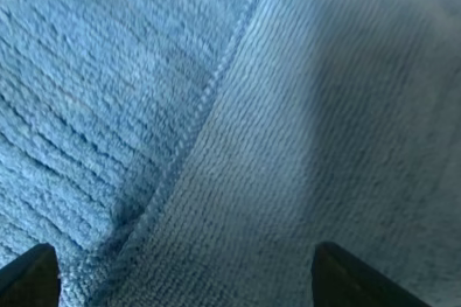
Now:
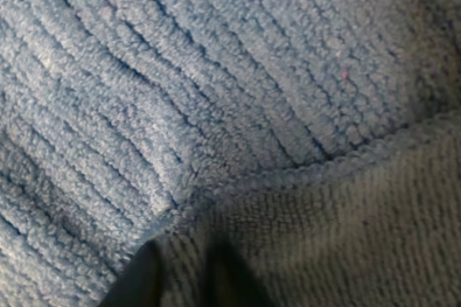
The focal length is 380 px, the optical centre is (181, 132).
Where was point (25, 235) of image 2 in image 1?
hidden
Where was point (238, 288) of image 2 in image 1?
on the gripper
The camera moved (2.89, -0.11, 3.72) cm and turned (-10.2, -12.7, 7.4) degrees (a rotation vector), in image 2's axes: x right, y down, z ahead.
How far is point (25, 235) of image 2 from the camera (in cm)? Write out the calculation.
Match in image 1: hidden, so can't triangulate
Estimated depth ~ 9.9 cm
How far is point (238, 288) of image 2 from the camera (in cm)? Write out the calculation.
Match in image 1: it moves with the camera, so can't triangulate
Estimated depth ~ 7.1 cm
